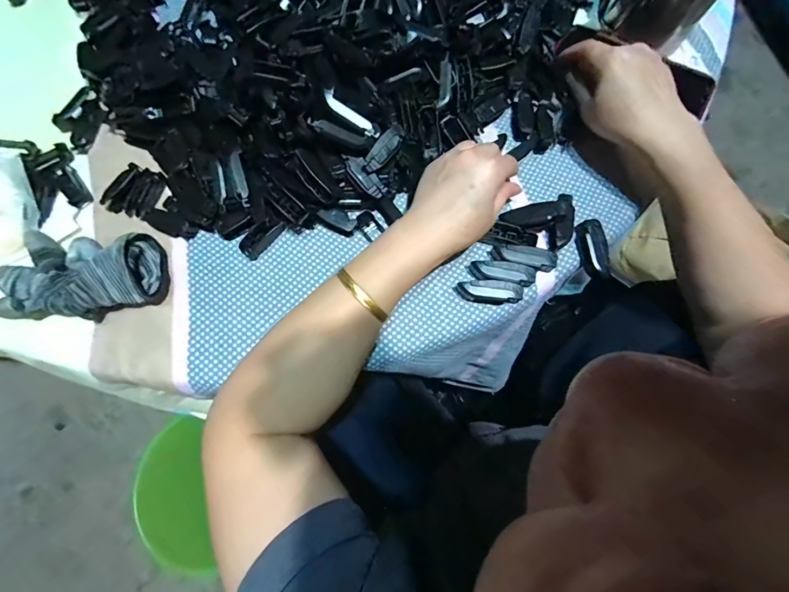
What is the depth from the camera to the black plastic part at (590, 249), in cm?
33.2
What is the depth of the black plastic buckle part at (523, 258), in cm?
33.0
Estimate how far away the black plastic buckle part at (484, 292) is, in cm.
32.3
